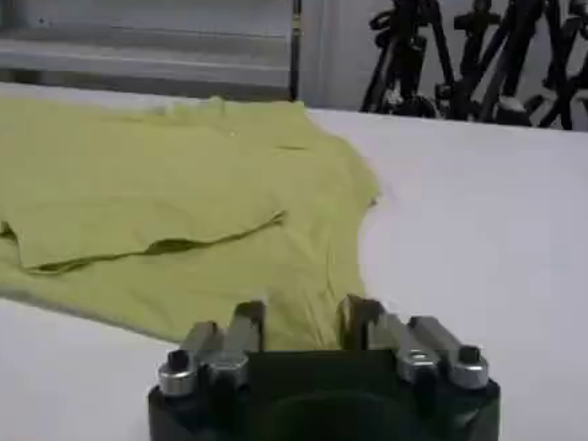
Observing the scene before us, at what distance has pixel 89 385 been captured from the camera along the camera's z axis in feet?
0.639

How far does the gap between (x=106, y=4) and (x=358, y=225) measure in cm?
132.7

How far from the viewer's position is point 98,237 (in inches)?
11.23

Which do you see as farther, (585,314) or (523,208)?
(523,208)

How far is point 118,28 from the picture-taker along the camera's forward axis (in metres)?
1.312

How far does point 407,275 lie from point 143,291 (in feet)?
0.507

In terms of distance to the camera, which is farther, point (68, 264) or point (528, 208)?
point (528, 208)

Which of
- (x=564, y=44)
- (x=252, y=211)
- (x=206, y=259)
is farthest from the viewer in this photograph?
(x=564, y=44)

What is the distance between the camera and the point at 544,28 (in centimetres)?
105.4

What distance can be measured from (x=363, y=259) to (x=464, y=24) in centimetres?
88.1

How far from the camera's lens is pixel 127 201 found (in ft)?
1.077

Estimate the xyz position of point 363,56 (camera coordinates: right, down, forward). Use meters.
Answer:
(0.219, -0.513, 1.388)

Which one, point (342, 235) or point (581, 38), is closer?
point (342, 235)

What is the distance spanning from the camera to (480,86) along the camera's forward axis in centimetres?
107.4

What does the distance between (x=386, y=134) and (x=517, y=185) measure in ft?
0.478

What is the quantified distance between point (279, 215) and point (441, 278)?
0.390 feet

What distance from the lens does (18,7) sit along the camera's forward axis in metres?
1.334

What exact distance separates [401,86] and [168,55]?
554mm

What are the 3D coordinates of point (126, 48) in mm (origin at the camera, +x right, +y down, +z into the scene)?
(-421, -431, 1114)

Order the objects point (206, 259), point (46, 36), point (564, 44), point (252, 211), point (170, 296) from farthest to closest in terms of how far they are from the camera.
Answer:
point (46, 36)
point (564, 44)
point (252, 211)
point (206, 259)
point (170, 296)

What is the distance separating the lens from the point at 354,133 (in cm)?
47.4

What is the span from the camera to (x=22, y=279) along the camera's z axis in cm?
25.1

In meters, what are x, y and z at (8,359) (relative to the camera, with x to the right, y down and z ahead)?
(-0.132, 0.064, 0.205)
